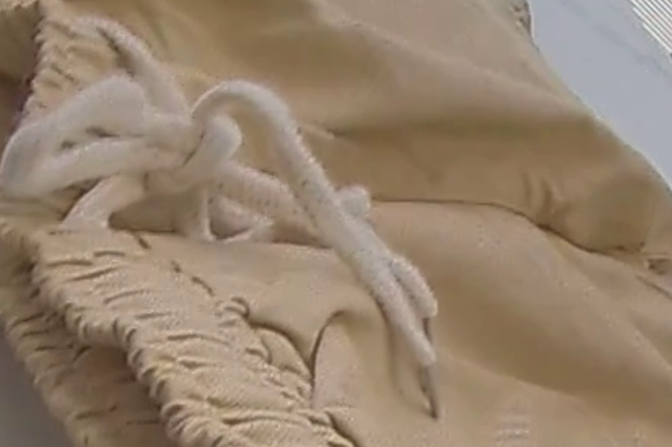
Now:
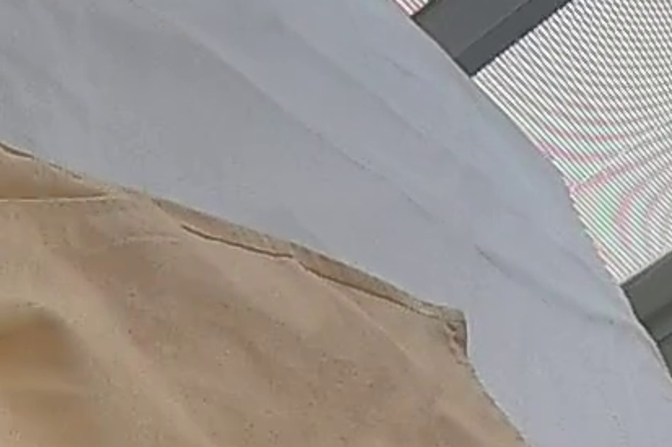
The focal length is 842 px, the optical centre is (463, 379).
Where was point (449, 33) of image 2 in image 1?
out of view
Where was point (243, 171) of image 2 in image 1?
out of view
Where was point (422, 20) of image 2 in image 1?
out of view
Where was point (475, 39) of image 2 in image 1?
out of view
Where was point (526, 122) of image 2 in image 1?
out of view
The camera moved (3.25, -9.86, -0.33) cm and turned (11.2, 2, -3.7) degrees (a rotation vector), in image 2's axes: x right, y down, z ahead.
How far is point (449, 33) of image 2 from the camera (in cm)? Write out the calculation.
Same point in image 1: out of view, so can't triangulate
Depth ≈ 148.8 cm
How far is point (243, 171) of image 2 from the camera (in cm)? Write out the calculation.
Same point in image 1: out of view, so can't triangulate
Depth ≈ 46.3 cm
